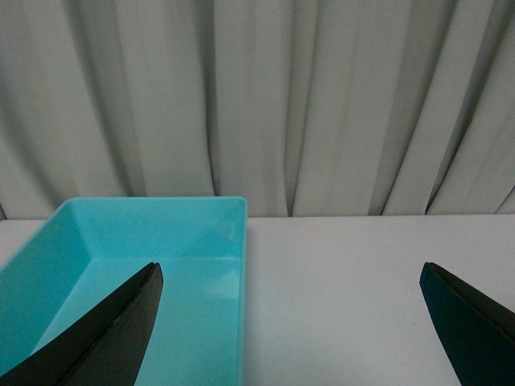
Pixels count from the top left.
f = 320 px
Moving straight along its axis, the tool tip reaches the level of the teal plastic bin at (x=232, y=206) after 29 cm.
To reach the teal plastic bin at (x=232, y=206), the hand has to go left.
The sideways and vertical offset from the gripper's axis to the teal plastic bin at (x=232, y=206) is 4 cm to the left and 16 cm down.
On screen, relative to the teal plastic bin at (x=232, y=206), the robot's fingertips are lower.
